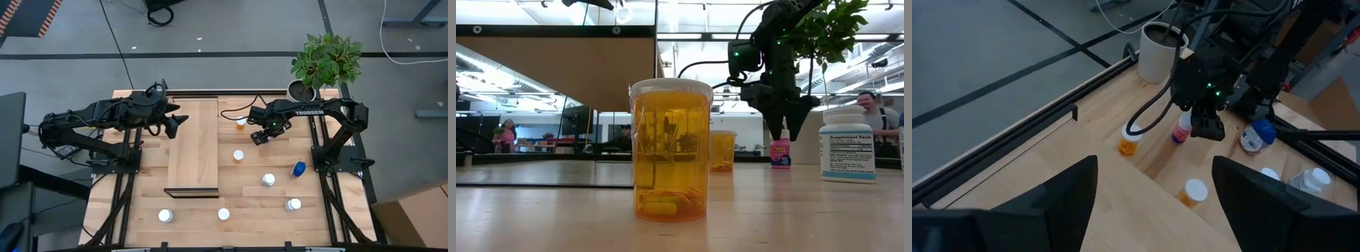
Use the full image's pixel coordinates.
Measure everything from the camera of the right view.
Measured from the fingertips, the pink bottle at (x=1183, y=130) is 43.0 cm away.
